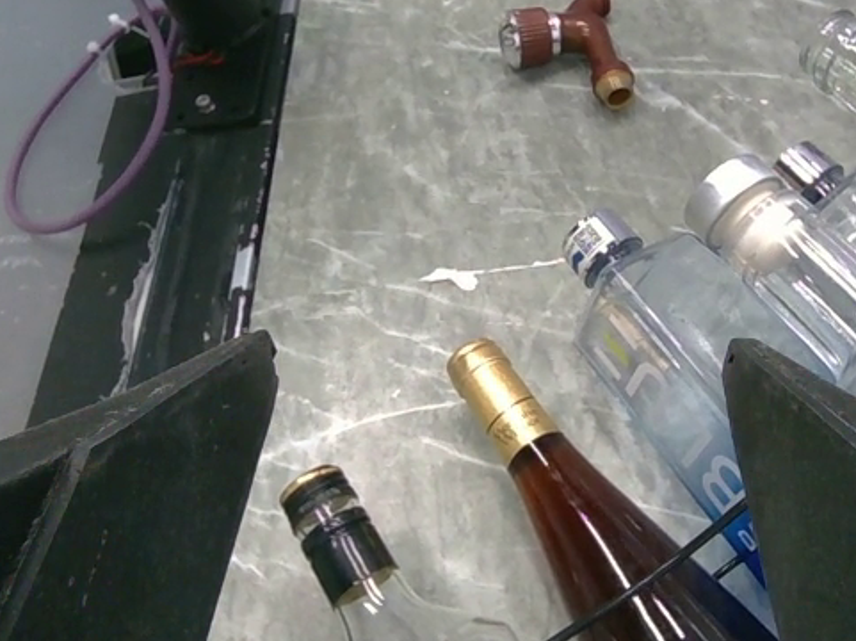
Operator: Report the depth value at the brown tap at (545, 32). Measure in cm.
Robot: 50.5 cm
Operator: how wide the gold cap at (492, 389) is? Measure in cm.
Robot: 2.7 cm
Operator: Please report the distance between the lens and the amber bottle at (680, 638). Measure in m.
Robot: 0.276 m
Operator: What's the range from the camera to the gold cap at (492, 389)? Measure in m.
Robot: 0.353 m
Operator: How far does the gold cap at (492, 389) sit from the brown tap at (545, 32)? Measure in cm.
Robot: 25.8 cm
